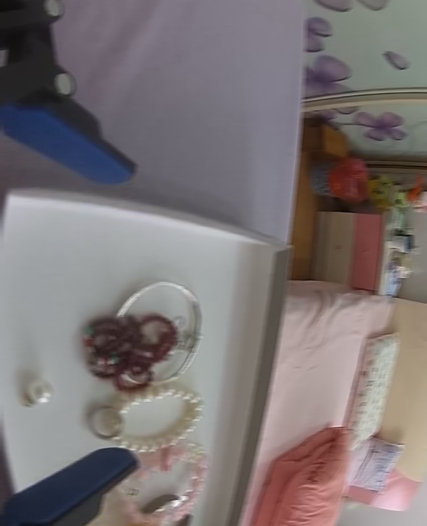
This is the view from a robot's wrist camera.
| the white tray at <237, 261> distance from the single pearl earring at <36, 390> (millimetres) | 173 |
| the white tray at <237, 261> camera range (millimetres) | 254 |
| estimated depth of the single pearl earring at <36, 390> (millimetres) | 138 |
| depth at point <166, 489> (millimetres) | 216 |
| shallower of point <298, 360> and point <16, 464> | point <16, 464> |
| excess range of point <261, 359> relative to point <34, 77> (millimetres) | 199 |
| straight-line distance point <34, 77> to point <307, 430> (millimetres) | 1363 |
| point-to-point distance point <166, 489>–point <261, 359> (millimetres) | 140 |
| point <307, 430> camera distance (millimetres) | 1138 |
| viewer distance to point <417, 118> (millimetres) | 1183 |
